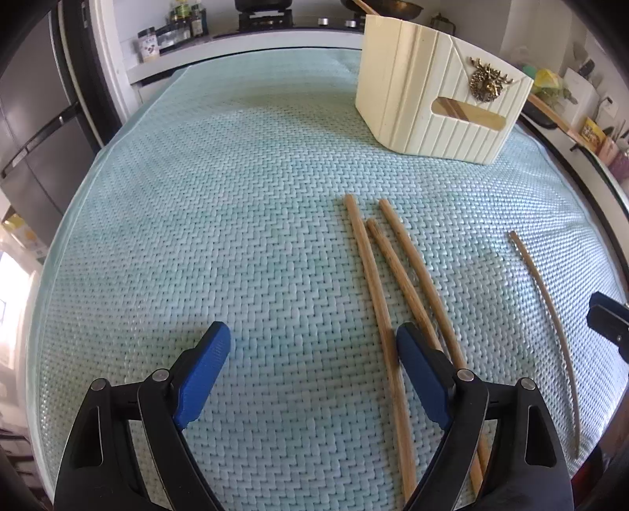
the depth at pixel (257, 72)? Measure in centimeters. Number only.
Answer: 34.0
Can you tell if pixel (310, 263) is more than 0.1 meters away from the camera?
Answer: Yes
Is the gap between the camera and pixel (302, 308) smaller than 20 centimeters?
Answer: Yes
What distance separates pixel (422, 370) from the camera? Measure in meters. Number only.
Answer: 0.083
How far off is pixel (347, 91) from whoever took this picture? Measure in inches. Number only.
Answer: 11.3
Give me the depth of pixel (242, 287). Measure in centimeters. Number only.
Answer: 13.2
